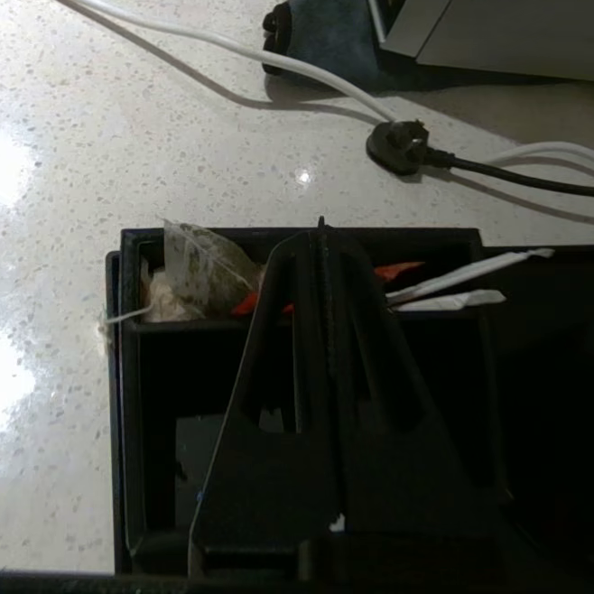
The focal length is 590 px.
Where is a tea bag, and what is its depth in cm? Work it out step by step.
Location: (212, 272)
Edges: (164, 250), (246, 295)
Size in the image = √((246 − 164)² + (295 − 250)²) = 94 px
Physical size ≈ 3.6 cm
Depth = focal length × physical size ÷ size in the image = 590 × 3.6 ÷ 94 = 22.6 cm
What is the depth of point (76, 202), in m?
0.319
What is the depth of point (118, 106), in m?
0.354
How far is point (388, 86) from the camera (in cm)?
42.1
